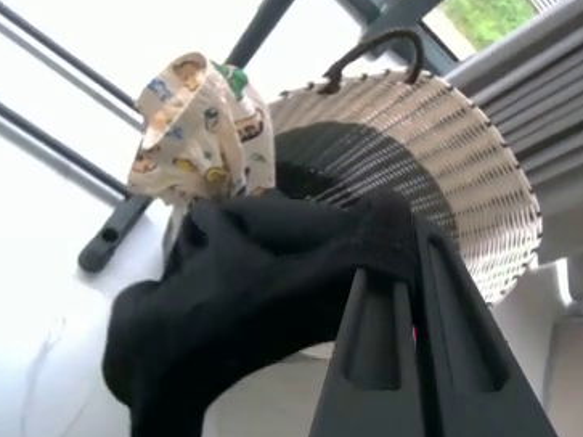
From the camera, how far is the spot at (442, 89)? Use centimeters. 67.5
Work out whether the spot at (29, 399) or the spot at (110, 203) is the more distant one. spot at (110, 203)
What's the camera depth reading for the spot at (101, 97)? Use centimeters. 91.8
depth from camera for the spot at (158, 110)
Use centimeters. 47.2
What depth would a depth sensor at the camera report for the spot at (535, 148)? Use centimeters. 106.4
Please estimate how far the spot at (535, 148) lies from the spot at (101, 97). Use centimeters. 84.7
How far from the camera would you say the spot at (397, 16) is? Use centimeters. 114.4
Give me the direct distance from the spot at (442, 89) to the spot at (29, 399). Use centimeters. 70.6
